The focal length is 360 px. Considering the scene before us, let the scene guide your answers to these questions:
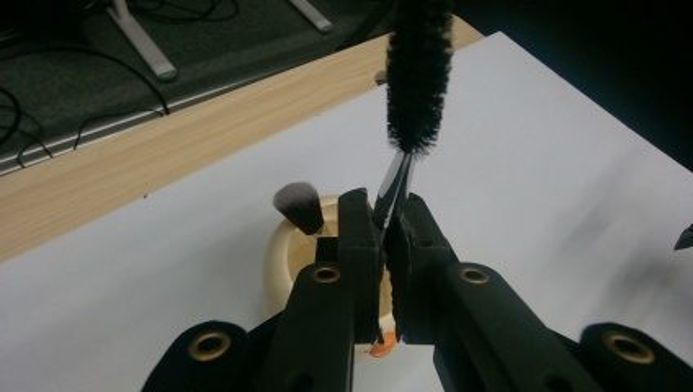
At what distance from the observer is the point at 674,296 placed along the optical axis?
0.38 metres

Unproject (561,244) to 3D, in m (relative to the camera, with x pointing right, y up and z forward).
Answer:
(0.233, -0.052, 0.383)

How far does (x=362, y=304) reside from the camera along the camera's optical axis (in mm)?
81

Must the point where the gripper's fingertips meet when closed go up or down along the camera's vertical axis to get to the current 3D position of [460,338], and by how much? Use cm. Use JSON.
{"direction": "down", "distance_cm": 1.8}

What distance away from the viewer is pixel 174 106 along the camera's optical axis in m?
1.19

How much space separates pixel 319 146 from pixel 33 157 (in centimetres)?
106.6

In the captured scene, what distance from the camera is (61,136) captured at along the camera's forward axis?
41.67 inches

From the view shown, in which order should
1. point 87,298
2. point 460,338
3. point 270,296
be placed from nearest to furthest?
point 460,338, point 270,296, point 87,298

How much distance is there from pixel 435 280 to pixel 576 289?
0.36m

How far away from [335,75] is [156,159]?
25.0cm

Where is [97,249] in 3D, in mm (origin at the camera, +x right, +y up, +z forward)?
(-200, -42, 282)

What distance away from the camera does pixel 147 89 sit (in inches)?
47.41

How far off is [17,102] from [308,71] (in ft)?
3.76

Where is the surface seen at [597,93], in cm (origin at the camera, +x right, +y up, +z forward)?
(43.4, 17.8, 61.0)

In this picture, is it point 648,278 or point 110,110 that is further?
point 110,110

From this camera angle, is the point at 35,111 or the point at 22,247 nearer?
the point at 22,247

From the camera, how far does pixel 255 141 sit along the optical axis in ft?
1.31

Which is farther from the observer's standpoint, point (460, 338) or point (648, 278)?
point (648, 278)

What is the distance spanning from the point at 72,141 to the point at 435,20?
4.278ft

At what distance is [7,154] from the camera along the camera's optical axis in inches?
39.25

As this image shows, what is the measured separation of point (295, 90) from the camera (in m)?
0.45

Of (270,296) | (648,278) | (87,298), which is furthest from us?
(648,278)

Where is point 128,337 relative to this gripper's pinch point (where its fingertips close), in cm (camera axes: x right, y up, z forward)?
(-16.8, -9.5, 14.1)

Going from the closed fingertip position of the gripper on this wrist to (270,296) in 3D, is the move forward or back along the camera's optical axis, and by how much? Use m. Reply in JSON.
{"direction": "forward", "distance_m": 0.092}

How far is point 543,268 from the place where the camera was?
361mm

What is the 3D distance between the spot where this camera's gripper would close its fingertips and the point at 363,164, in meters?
0.27

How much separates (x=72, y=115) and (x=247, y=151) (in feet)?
3.53
